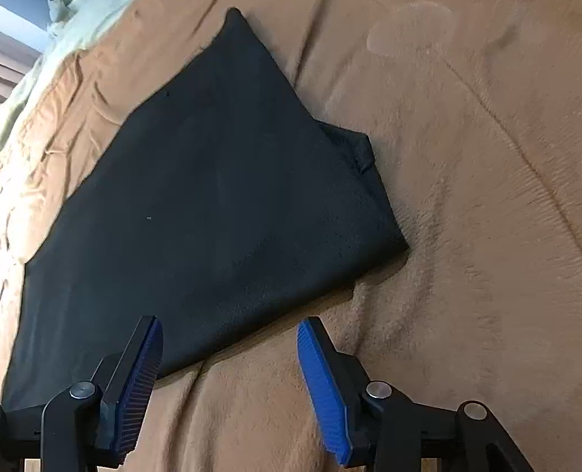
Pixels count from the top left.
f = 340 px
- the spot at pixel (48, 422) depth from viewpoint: 5.6cm
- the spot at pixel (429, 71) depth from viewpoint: 17.0cm
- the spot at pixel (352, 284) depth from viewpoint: 15.2cm
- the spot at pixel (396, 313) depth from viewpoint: 12.9cm
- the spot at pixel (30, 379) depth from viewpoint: 31.6cm
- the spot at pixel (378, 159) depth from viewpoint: 16.5cm
